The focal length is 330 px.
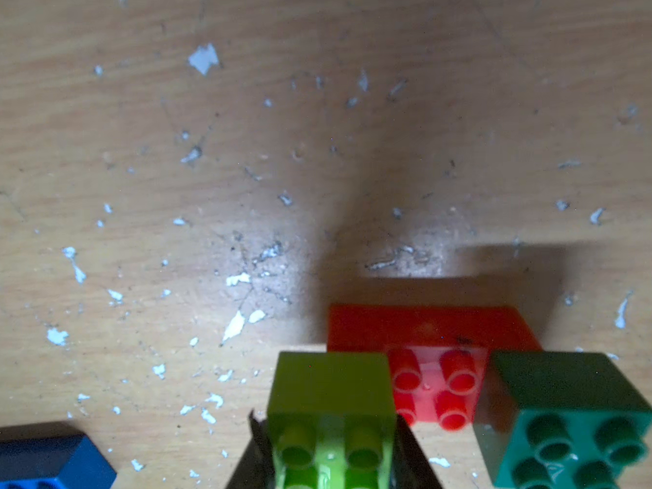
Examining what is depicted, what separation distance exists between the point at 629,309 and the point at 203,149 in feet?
0.470

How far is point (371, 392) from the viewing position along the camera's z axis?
80 millimetres

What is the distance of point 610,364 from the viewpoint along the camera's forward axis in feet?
0.292

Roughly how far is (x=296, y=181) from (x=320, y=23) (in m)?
0.037

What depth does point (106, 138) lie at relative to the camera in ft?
0.306

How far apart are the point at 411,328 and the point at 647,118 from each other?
79 mm

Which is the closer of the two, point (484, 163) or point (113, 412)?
point (484, 163)

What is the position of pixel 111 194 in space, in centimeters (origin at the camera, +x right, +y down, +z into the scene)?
(-6.7, -1.4, 10.1)

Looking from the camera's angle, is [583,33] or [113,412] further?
[113,412]

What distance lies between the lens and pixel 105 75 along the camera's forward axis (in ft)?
0.284

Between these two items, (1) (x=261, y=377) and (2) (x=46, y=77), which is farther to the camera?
(1) (x=261, y=377)

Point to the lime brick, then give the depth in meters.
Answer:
(332,389), 0.081 meters

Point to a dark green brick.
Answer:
(567, 415)

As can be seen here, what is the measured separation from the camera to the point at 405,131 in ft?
0.292

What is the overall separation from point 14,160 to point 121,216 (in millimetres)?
33

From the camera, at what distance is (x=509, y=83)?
0.272 feet

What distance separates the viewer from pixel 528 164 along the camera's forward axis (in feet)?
0.298

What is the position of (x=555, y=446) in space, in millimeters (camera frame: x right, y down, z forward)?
(56, 46, 80)

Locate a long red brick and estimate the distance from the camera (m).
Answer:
(431, 331), 0.100 m

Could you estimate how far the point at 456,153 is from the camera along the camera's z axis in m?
0.091
